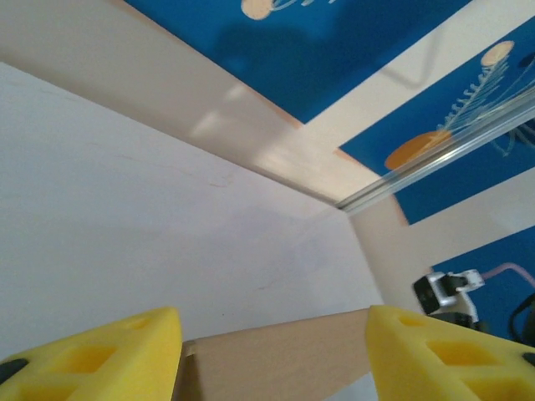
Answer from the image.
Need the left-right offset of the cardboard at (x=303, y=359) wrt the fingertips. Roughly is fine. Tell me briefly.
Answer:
Looks like 2 centimetres to the right.
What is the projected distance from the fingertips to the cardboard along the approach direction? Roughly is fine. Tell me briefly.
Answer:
8 centimetres.
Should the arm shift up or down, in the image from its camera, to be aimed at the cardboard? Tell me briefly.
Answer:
Should be down.
